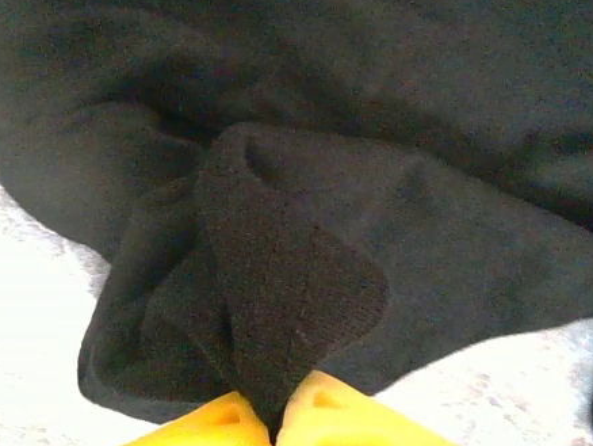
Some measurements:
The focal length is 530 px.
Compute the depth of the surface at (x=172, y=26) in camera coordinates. Roughly 14.1 cm.
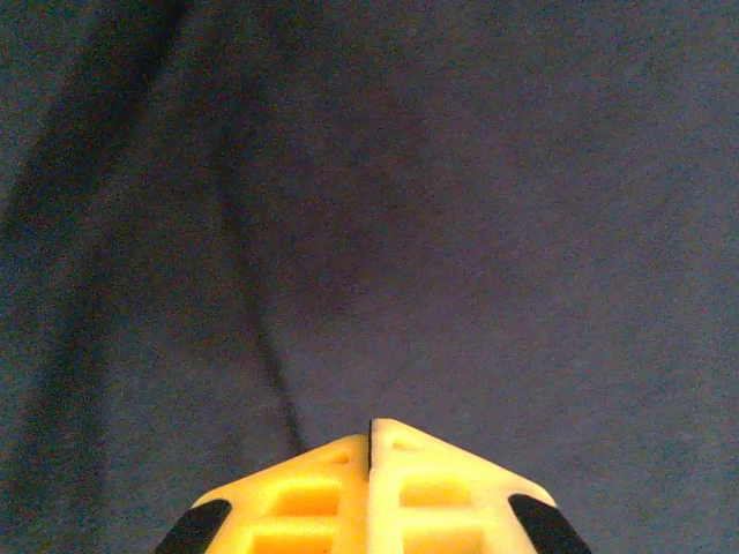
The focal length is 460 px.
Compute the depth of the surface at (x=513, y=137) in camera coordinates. Roughly 11.5 cm.
